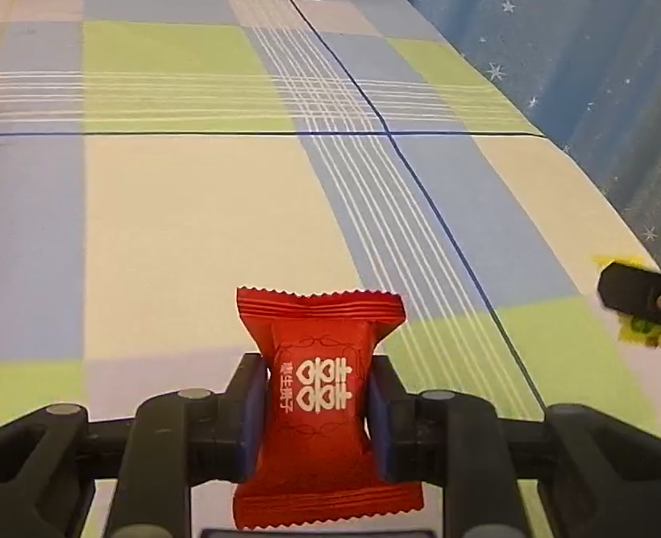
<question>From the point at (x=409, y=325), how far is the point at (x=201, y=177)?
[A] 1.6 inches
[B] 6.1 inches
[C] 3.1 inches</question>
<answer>[B]</answer>
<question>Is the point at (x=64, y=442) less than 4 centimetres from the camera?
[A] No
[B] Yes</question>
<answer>[A]</answer>
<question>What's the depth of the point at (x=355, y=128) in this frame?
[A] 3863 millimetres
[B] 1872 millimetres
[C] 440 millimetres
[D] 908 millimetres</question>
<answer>[C]</answer>
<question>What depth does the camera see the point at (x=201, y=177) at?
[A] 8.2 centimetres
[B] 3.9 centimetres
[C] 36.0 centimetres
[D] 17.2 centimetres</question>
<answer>[C]</answer>
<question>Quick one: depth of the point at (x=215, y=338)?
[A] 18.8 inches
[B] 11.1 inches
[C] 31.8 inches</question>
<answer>[B]</answer>
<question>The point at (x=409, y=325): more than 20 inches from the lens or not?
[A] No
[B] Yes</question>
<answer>[A]</answer>
